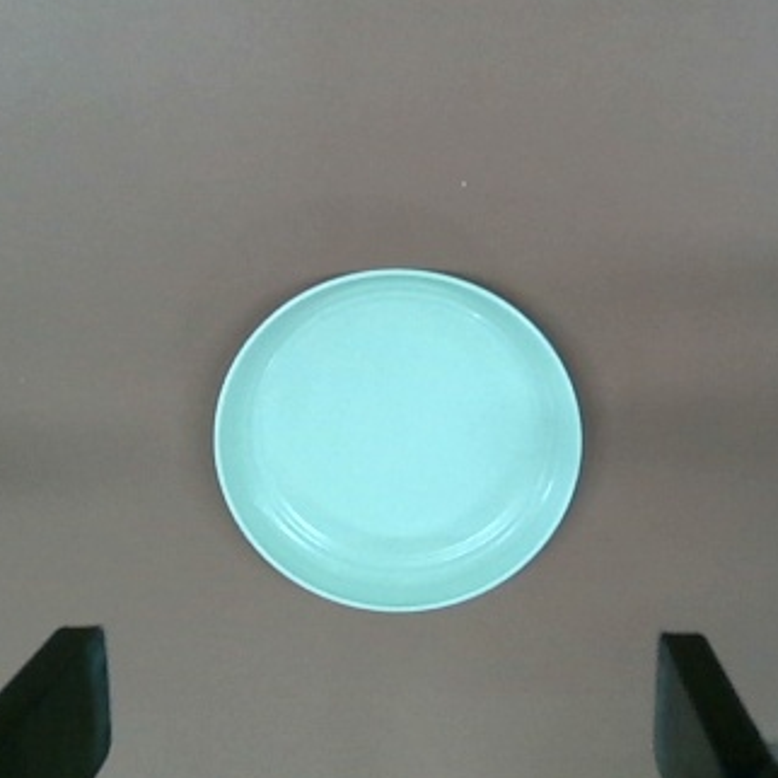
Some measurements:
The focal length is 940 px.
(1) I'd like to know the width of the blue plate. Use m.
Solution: 0.197 m.
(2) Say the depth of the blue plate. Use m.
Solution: 0.522 m.
